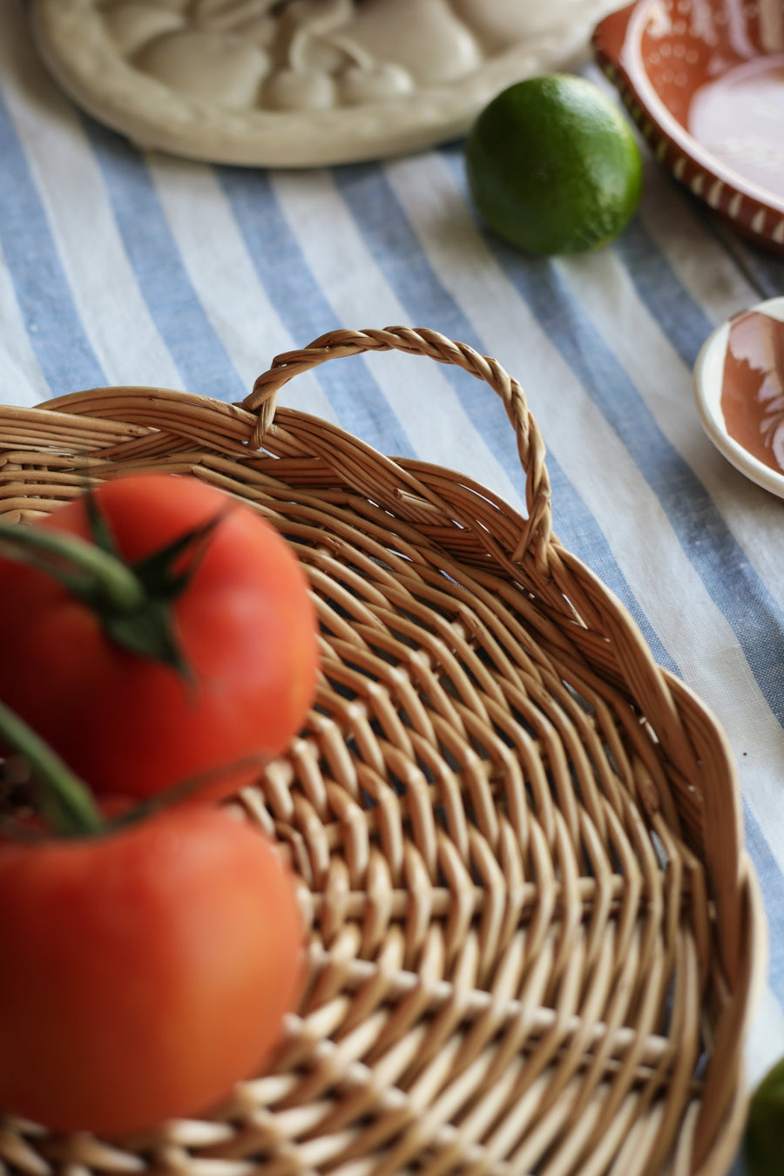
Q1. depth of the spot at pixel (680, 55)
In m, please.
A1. 0.546

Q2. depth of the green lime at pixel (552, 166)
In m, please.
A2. 0.480

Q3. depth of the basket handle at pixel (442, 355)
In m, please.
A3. 0.367

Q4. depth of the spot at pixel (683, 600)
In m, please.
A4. 0.438

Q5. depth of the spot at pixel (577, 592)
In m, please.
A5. 0.371

